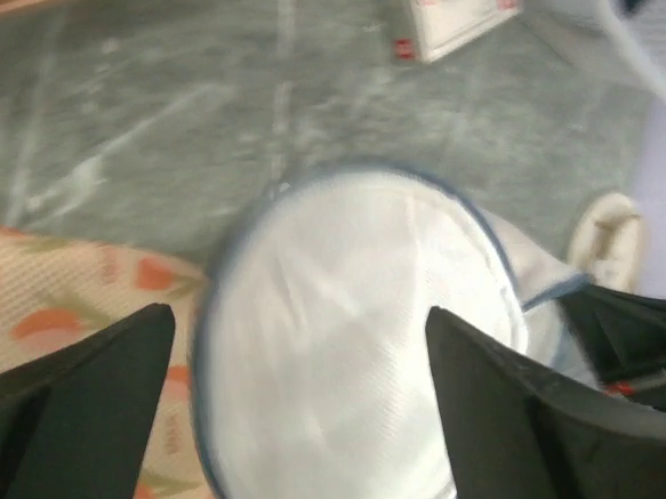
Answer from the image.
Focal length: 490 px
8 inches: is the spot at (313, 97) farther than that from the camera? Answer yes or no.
yes
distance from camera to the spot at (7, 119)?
20.9 centimeters
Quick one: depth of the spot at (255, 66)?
28.1 centimeters
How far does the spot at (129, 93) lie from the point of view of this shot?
24.0 centimeters
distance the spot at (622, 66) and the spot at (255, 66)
34.6 centimeters
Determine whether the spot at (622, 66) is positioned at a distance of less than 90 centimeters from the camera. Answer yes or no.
yes
